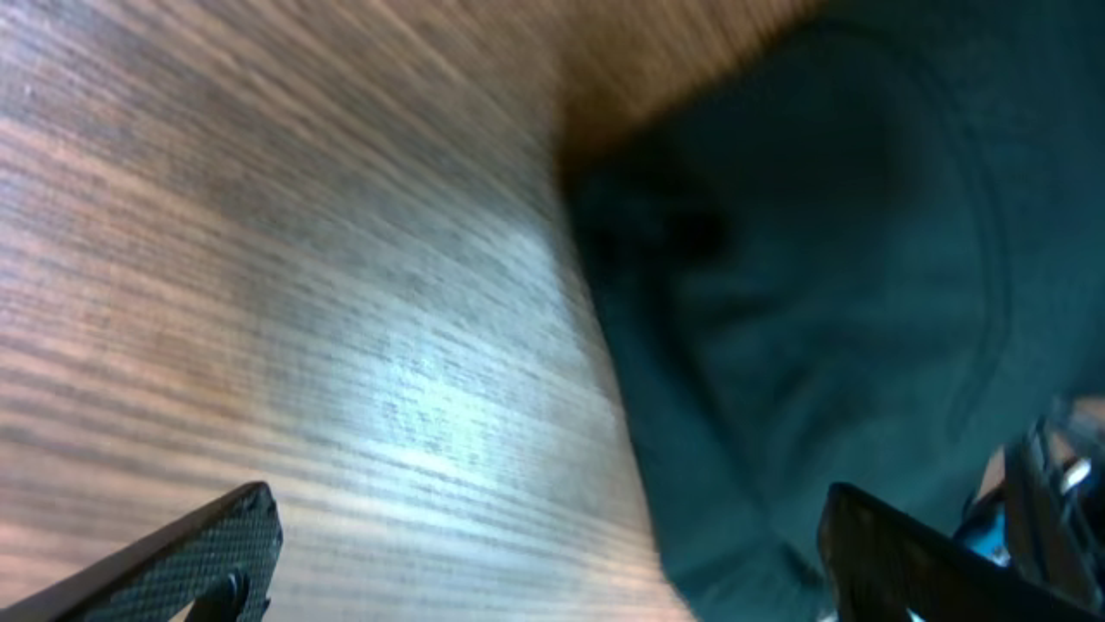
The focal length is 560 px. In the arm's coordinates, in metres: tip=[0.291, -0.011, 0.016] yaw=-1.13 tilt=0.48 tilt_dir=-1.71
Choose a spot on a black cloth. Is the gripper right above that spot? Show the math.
Black cloth: at (838, 232)
Spot straight below the gripper: (488, 377)
Gap right in the image: about 0.084 m
Gap up in the image: about 0.019 m
Image right, in the arm's axes = (cos(yaw), sin(yaw)) = (cos(-1.13), sin(-1.13)) = (0.427, -0.904)
Image up, in the arm's axes = (-sin(yaw), cos(yaw)) = (0.904, 0.427)
Move = gap right * image right + gap up * image up = 0.084 * (0.427, -0.904) + 0.019 * (0.904, 0.427) = (0.053, -0.068) m
New position = tip + move = (0.291, -0.011) + (0.053, -0.068) = (0.344, -0.079) m
Length of the move = sqrt(0.053^2 + (-0.068)^2) = 0.086 m
Lined up (within 0.02 m)? 0.086 >= 0.02, so no
